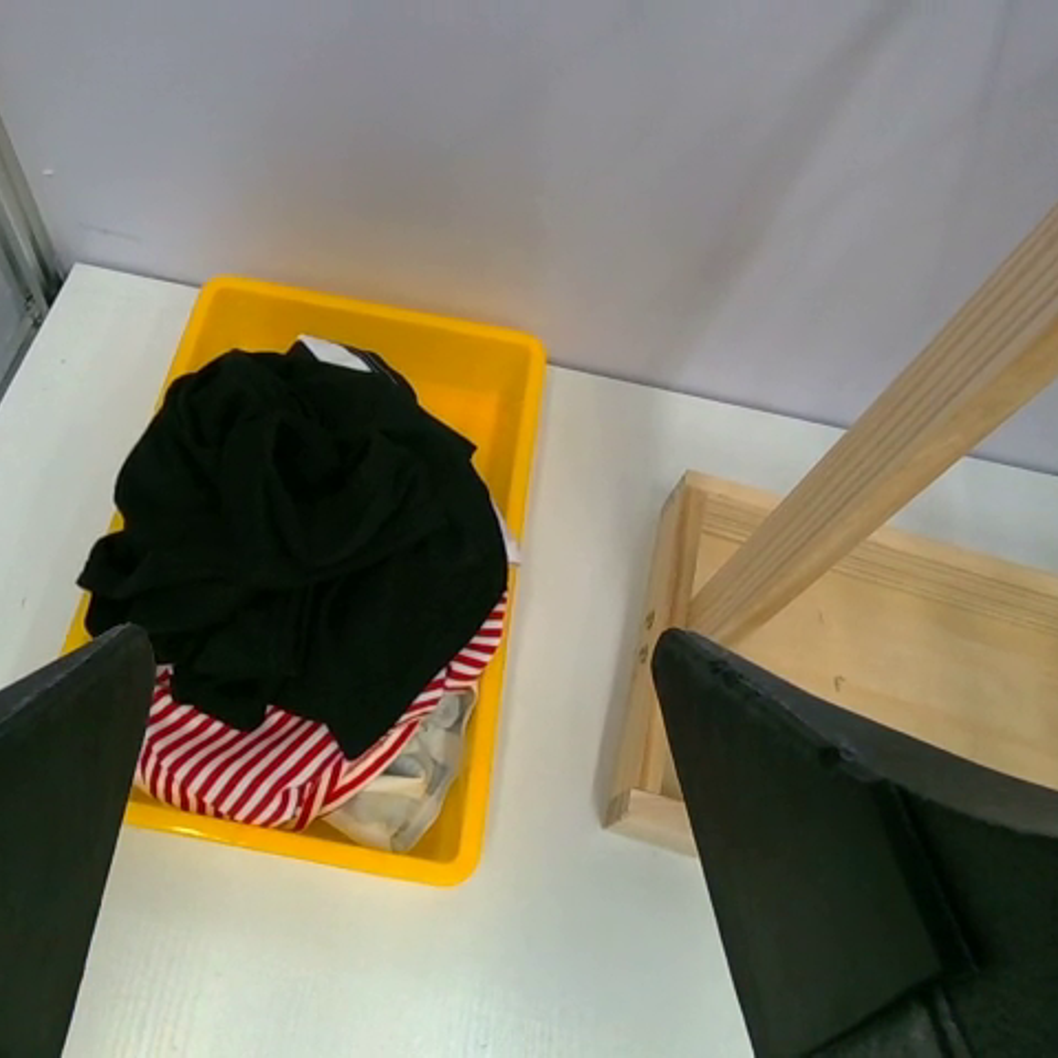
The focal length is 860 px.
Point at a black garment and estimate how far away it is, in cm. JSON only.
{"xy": [309, 560], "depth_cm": 38.9}
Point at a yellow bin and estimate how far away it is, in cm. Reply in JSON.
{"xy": [474, 375], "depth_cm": 63.8}
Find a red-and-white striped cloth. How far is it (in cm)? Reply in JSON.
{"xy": [283, 772], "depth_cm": 42.1}
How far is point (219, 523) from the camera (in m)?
0.40
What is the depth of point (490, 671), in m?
0.49
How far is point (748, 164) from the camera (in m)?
0.49
